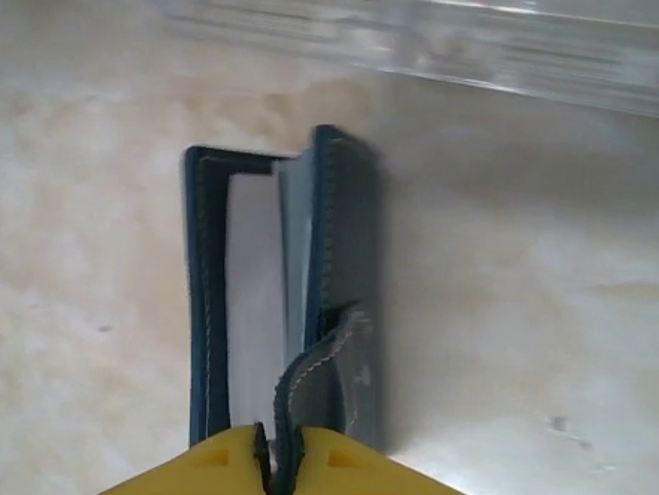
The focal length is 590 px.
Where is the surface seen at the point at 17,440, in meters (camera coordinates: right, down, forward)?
(-0.147, 0.091, 0.265)

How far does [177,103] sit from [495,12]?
120 mm

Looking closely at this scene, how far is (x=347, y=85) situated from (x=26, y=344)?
186mm

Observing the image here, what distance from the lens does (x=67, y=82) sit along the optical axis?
24.6cm

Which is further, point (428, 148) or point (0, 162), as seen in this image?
point (0, 162)

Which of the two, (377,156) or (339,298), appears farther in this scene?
(377,156)

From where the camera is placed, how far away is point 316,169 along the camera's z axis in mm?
138

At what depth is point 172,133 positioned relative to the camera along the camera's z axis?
0.229 metres

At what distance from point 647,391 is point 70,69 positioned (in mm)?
246

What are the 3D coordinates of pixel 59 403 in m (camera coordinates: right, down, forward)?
(-0.122, 0.070, 0.255)

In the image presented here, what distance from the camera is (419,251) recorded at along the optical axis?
7.80 inches

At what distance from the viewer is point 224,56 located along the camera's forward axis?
0.219 meters

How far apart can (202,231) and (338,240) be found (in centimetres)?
3.6

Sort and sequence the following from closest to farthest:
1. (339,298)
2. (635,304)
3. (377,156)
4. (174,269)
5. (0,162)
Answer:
(339,298), (635,304), (377,156), (174,269), (0,162)

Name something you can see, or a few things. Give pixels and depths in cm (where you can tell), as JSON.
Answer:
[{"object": "clear box", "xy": [547, 8]}, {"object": "navy card holder", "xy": [342, 247], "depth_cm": 15.5}]

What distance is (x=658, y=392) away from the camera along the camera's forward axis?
0.177 meters

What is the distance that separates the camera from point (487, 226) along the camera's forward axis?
0.625 feet

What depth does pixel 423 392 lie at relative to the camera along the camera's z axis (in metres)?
0.199
